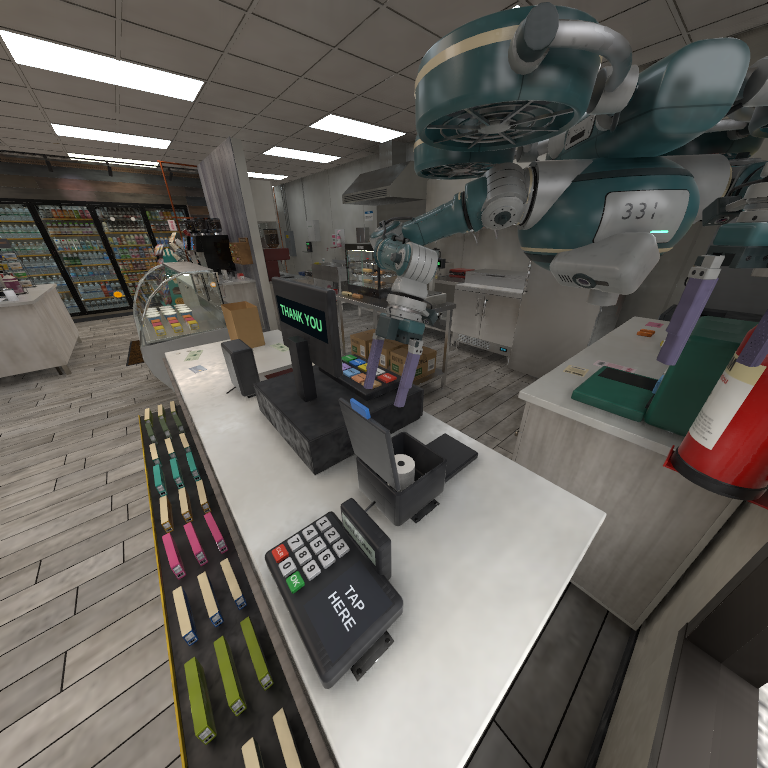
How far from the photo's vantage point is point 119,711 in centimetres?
100.7

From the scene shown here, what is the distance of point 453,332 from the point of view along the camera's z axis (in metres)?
4.025

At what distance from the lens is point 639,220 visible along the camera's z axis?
45.2cm

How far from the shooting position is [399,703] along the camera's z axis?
0.383 meters

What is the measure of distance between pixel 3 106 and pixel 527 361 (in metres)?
6.173

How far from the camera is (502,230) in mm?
3724

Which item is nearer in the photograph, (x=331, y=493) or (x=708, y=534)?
(x=331, y=493)

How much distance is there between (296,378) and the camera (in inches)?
33.86

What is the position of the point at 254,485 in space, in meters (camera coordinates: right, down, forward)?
(-0.328, 0.257, 0.722)

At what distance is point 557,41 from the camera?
0.930 ft

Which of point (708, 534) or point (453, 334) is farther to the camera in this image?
point (453, 334)

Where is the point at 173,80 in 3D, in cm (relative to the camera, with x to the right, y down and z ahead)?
(-186.8, -269.3, 252.6)

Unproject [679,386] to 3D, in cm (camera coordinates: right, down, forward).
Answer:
(85.5, 0.7, 82.4)

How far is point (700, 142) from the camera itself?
0.571 meters

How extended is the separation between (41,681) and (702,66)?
239.9cm

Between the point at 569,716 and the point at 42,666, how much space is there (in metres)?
1.983

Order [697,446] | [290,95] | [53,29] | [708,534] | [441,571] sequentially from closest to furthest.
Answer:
[441,571] → [697,446] → [708,534] → [53,29] → [290,95]

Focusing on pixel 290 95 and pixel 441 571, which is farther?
pixel 290 95

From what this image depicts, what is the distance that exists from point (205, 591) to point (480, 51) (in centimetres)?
112.5

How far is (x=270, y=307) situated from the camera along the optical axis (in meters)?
4.245

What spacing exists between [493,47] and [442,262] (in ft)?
7.633

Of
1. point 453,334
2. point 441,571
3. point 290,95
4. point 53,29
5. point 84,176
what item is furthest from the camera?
point 84,176

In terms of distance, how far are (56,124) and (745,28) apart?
672.0 cm
